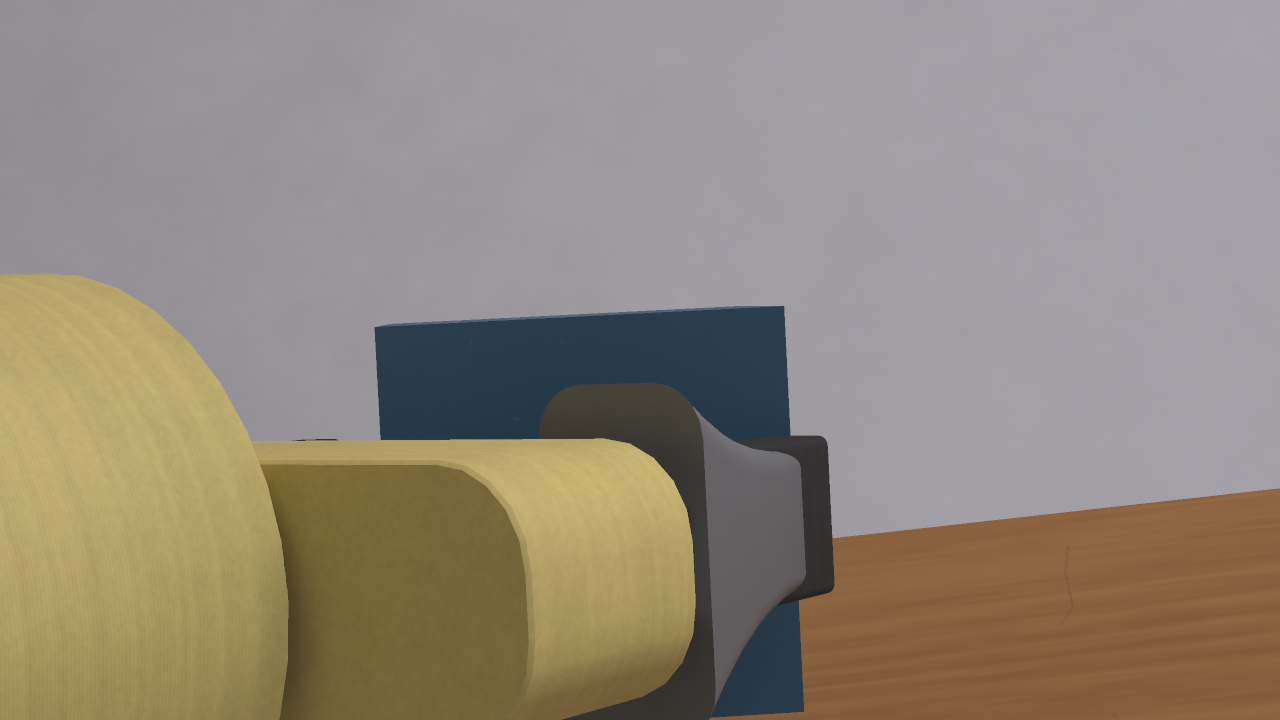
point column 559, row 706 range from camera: 0.23 metres
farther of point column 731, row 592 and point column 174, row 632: point column 731, row 592
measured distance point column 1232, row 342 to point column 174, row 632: 1.08 metres
